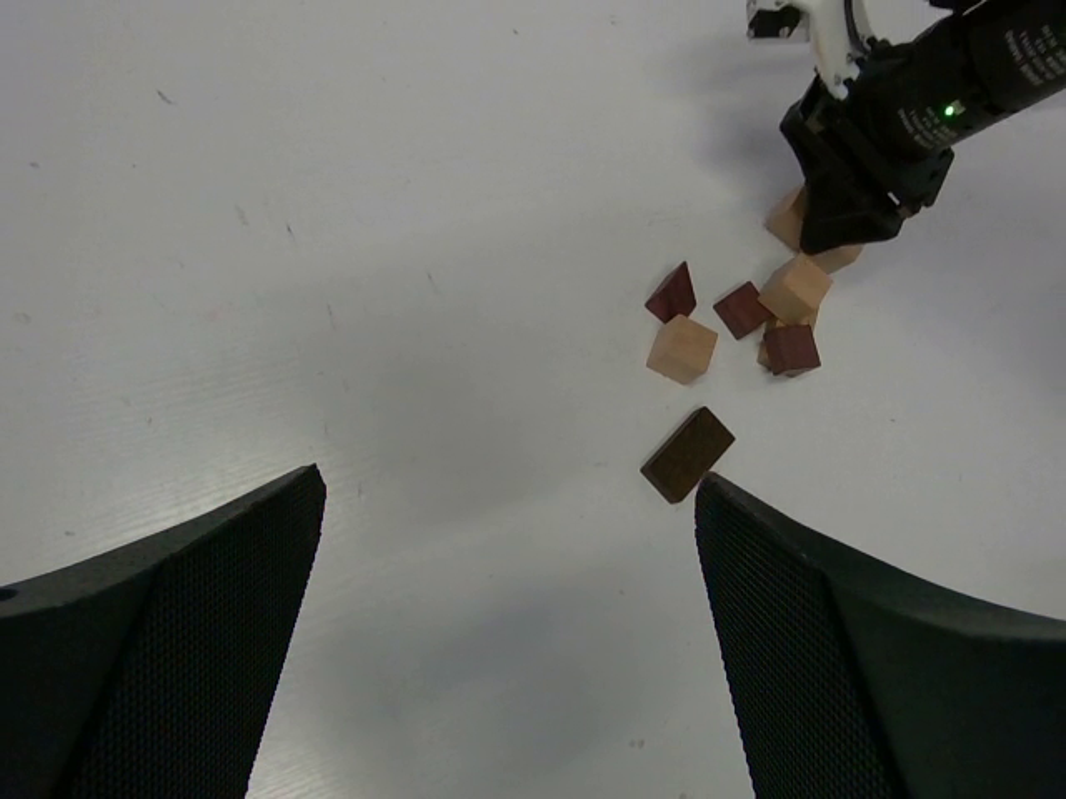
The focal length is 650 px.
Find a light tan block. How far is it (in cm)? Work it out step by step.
Pixel: (683, 348)
Edge pixels: (669, 378), (697, 323)
Size in the image = sqrt((697 - 669)**2 + (378 - 323)**2) = 62 px
Real size ~ 3.9 cm
Depth = focal length * real size / size in the image = 650 * 3.9 / 62 = 40.9 cm
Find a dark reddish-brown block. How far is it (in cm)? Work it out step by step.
Pixel: (672, 300)
Edge pixels: (657, 317), (690, 284)
Size in the image = sqrt((690 - 657)**2 + (317 - 284)**2) = 47 px
Real size ~ 3.1 cm
Depth = focal length * real size / size in the image = 650 * 3.1 / 47 = 42.9 cm
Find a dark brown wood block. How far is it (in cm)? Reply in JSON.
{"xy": [675, 470], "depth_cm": 40.1}
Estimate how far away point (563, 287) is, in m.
0.424
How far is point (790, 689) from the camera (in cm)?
9.4
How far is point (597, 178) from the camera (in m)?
0.452
